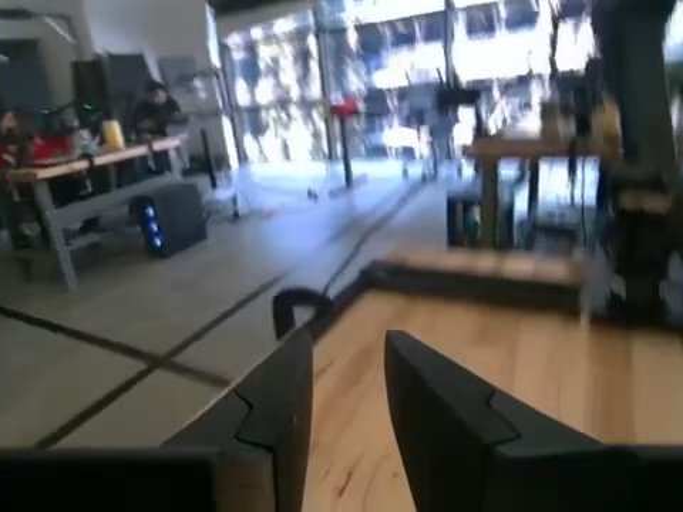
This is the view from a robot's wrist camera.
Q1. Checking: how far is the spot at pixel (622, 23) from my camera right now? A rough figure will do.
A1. 0.5 m.

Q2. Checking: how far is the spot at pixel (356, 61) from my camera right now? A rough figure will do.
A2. 4.9 m.

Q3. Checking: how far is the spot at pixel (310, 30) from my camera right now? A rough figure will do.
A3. 5.0 m.

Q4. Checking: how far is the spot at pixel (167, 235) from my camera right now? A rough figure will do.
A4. 3.7 m.

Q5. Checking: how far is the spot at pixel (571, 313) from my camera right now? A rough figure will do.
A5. 0.6 m.

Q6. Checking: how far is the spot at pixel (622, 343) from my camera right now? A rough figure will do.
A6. 0.6 m.

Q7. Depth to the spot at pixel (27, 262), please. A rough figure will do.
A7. 3.8 m.

